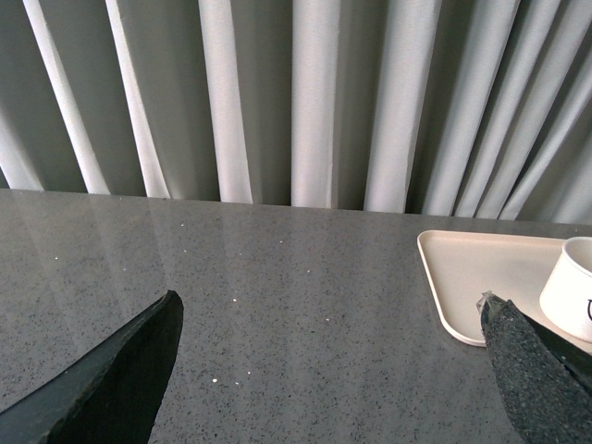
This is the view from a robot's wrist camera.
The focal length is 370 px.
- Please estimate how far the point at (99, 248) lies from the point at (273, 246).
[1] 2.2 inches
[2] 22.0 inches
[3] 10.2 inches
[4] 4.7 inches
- [3] 10.2 inches
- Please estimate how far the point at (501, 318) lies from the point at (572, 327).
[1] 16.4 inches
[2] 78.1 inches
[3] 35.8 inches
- [1] 16.4 inches
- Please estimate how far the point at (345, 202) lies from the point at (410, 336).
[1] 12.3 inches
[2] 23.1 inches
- [1] 12.3 inches
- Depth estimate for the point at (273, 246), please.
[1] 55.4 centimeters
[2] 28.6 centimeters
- [1] 55.4 centimeters
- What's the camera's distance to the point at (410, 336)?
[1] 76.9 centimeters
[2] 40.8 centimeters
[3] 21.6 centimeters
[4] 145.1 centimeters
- [2] 40.8 centimeters
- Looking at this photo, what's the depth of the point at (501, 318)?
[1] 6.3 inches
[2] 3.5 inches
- [2] 3.5 inches
